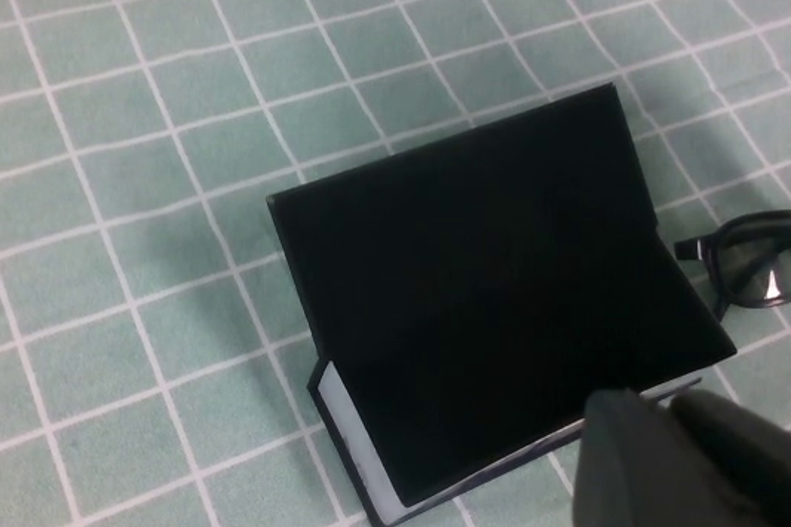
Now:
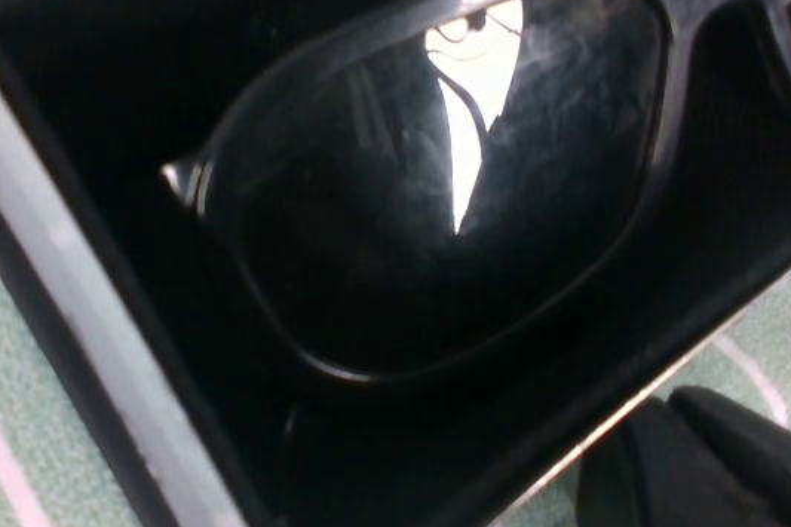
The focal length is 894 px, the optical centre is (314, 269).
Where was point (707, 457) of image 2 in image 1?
on the gripper
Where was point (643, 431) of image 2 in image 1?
on the gripper
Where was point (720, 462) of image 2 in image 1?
on the gripper
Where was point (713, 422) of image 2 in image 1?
on the gripper
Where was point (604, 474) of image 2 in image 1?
on the gripper
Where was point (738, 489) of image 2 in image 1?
on the gripper
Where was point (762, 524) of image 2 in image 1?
on the gripper
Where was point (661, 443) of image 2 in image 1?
on the gripper
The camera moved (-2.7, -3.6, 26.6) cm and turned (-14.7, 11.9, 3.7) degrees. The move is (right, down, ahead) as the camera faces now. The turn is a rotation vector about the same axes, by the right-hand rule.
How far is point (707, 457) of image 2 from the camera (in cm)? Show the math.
In image 1: it moves with the camera, so can't triangulate
Depth ~ 9.2 cm
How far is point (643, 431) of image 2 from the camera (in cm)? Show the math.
In image 1: it moves with the camera, so can't triangulate
Depth ~ 9.8 cm
